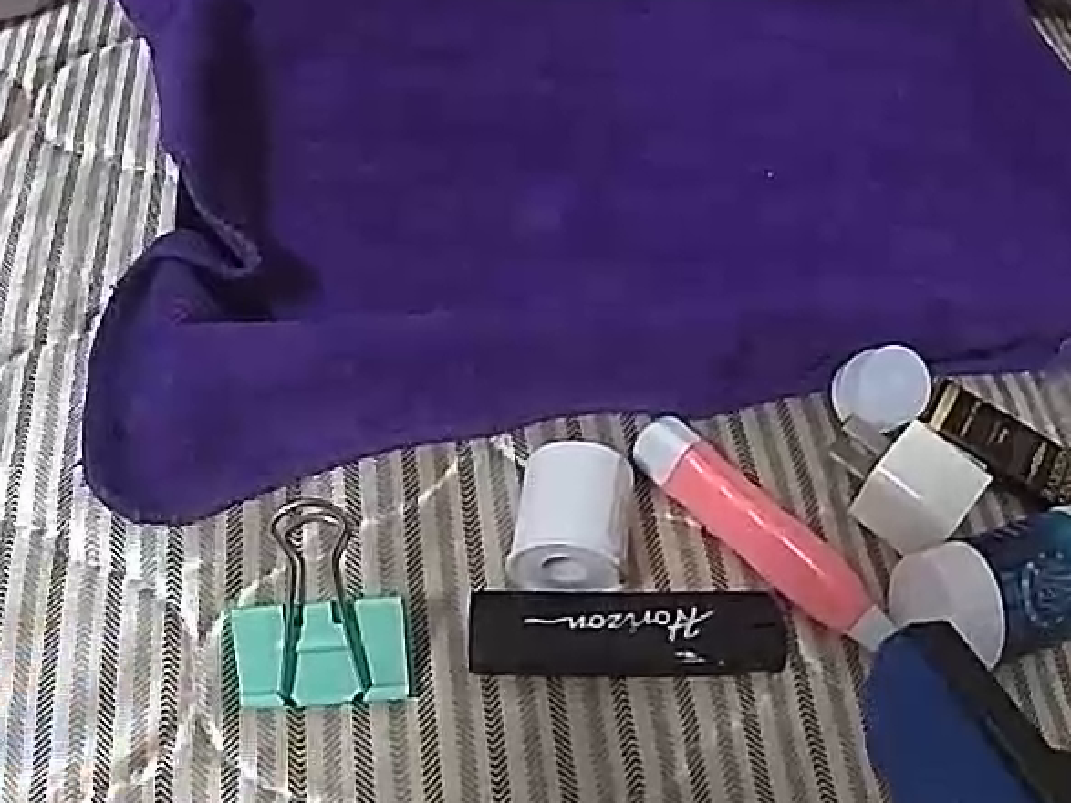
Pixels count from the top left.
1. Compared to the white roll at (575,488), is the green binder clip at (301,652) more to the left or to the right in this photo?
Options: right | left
left
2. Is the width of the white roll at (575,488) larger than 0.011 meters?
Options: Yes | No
Yes
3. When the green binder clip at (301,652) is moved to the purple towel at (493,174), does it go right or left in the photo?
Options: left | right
right
